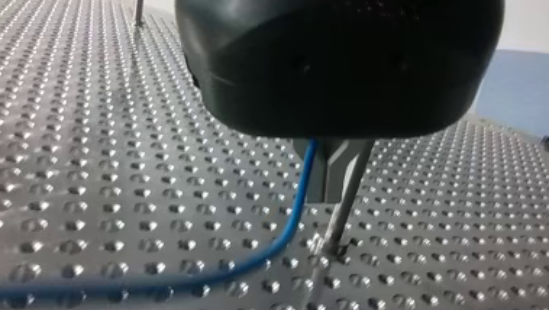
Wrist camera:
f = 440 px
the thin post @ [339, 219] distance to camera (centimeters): 20.3
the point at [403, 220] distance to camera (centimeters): 25.6
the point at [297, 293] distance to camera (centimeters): 17.3
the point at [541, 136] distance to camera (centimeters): 63.9
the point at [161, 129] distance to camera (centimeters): 29.6
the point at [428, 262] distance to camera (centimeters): 21.7
